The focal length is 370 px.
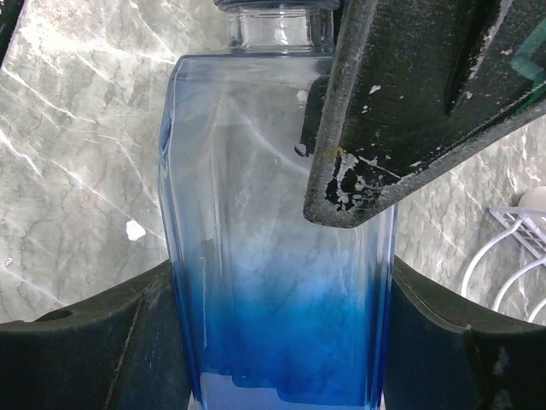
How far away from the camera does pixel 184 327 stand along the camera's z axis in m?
0.108

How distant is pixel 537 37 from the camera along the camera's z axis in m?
0.060

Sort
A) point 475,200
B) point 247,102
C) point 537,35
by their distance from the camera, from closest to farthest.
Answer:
point 537,35 < point 247,102 < point 475,200

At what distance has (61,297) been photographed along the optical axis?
0.610ft

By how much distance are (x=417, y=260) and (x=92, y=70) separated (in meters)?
0.218

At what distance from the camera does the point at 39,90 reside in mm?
173

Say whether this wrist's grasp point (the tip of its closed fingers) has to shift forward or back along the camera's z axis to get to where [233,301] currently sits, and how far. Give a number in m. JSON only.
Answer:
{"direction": "back", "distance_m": 0.052}

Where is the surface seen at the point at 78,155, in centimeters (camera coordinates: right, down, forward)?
(-9.1, -2.3, 18.0)

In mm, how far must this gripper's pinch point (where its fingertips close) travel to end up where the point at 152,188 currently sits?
83

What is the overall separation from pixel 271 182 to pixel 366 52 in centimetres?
3.5

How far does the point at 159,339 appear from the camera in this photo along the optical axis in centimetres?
9.5

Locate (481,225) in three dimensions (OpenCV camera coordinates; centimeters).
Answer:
(15.2, 1.5, 25.8)

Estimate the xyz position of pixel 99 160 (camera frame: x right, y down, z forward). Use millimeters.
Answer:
(-82, -21, 183)

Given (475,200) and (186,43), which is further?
(475,200)

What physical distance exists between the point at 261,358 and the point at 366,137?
66 mm

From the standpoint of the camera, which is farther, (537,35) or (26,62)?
(26,62)

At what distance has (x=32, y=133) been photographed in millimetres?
174

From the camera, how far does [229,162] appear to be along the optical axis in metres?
0.086

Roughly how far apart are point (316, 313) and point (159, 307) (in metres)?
0.040

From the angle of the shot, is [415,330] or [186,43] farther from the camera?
[186,43]

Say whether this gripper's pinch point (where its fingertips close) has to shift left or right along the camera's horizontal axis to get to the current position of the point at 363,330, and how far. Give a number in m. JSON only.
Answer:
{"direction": "right", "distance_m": 0.018}

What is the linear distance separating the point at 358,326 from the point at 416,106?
0.058m

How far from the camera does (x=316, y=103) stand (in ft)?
0.266

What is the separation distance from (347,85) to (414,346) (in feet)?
0.180

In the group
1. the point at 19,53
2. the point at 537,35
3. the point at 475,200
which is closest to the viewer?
the point at 537,35

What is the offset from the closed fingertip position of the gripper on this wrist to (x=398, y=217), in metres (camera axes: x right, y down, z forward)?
(0.076, -0.010, 0.087)

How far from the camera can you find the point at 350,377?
10.0cm
